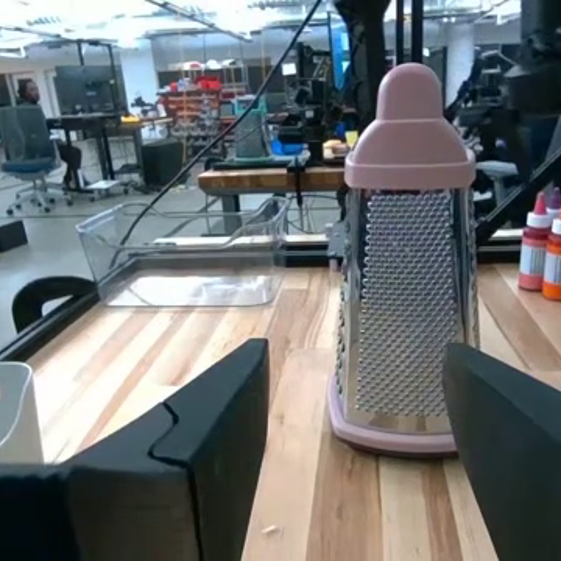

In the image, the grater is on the right.
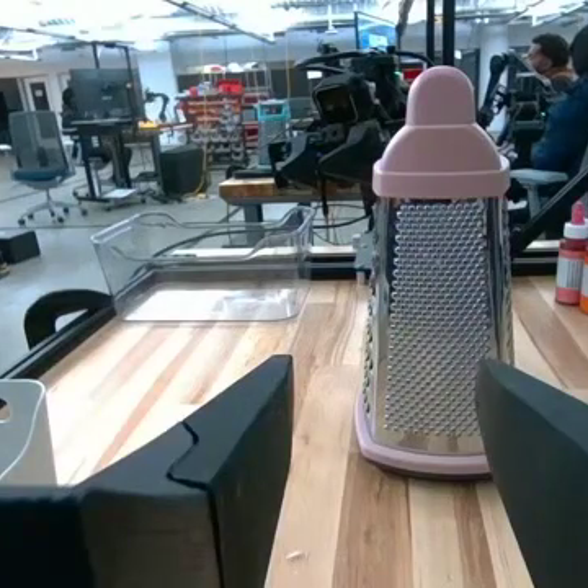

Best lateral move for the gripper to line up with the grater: right.
